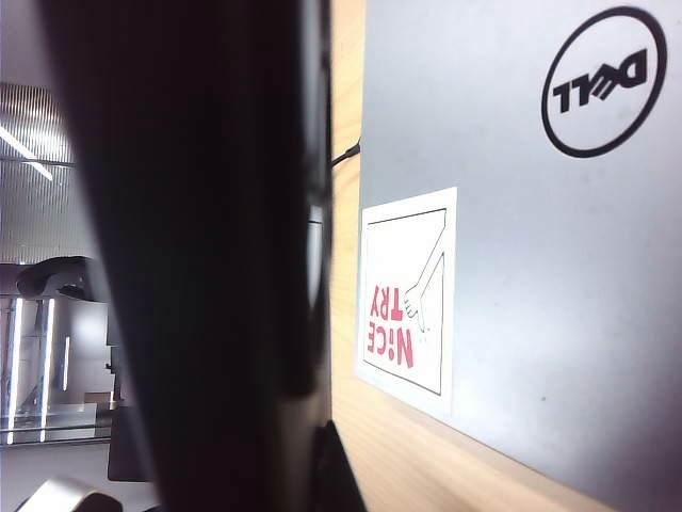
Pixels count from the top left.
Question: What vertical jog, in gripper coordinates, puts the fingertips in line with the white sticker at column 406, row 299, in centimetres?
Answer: It's 5.4 cm down.

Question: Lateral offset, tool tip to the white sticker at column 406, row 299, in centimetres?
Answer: Maybe 3.4 cm right.

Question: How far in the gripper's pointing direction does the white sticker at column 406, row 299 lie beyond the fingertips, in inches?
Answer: 4.7 in.

